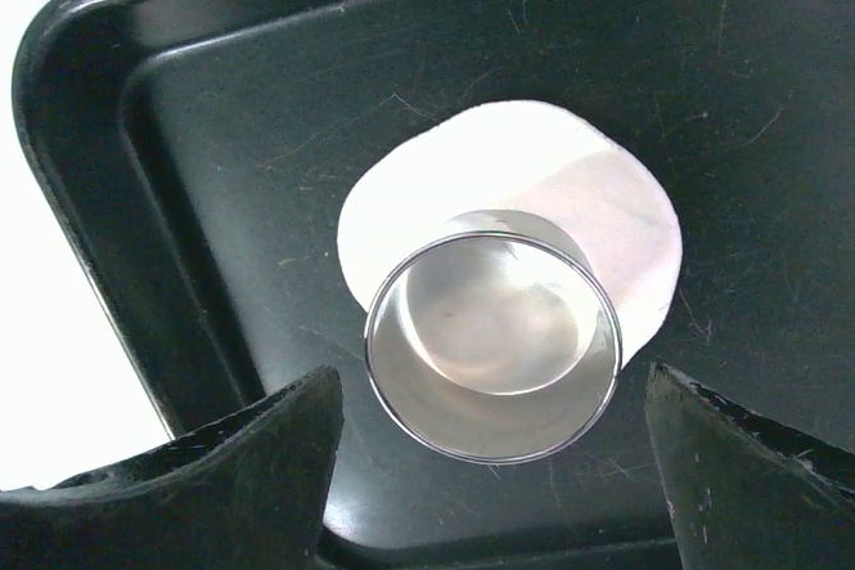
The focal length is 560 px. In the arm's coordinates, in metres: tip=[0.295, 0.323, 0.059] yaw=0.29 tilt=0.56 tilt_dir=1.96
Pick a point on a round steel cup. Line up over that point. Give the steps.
Round steel cup: pixel (491, 346)
Where the gripper would land: (500, 326)
Error right in the image ≈ -0.002 m
Error up in the image ≈ -0.008 m
Image right, in the arm's axes = (cos(yaw), sin(yaw)) = (cos(0.29), sin(0.29)) = (0.958, 0.286)
Image up, in the arm's axes = (-sin(yaw), cos(yaw)) = (-0.286, 0.958)
Move = error right × image right + error up × image up = -0.002 × (0.958, 0.286) + (-0.008) × (-0.286, 0.958) = (0.000, -0.008) m
Goal = tip + move = (0.295, 0.323) + (0.000, -0.008) = (0.295, 0.315) m
Length of the move = √(0.000² + (-0.008)²) = 0.008 m
Lined up before the move (within 0.02 m)? 0.008 < 0.02, so yes
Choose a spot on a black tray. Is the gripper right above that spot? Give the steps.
Black tray: pixel (835, 256)
Where the gripper would land: (500, 326)
Error right in the image ≈ 0.107 m
Error up in the image ≈ 0.024 m
Image right, in the arm's axes = (cos(yaw), sin(yaw)) = (cos(0.29), sin(0.29)) = (0.958, 0.286)
Image up, in the arm's axes = (-sin(yaw), cos(yaw)) = (-0.286, 0.958)
Move = error right × image right + error up × image up = 0.107 × (0.958, 0.286) + 0.024 × (-0.286, 0.958) = (0.096, 0.054) m
Goal = tip + move = (0.295, 0.323) + (0.096, 0.054) = (0.391, 0.377) m
Length of the move = √(0.096² + 0.054²) = 0.110 m
Lined up (within 0.02 m)? 0.110 ≥ 0.02, so no
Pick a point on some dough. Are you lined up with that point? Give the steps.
Dough: pixel (621, 212)
Where the gripper would land: (500, 326)
Error right in the image ≈ 0.037 m
Error up in the image ≈ 0.038 m
Image right, in the arm's axes = (cos(yaw), sin(yaw)) = (cos(0.29), sin(0.29)) = (0.958, 0.286)
Image up, in the arm's axes = (-sin(yaw), cos(yaw)) = (-0.286, 0.958)
Move = error right × image right + error up × image up = 0.037 × (0.958, 0.286) + 0.038 × (-0.286, 0.958) = (0.025, 0.047) m
Goal = tip + move = (0.295, 0.323) + (0.025, 0.047) = (0.320, 0.370) m
Length of the move = √(0.025² + 0.047²) = 0.053 m
Lined up (within 0.02 m)? 0.053 ≥ 0.02, so no
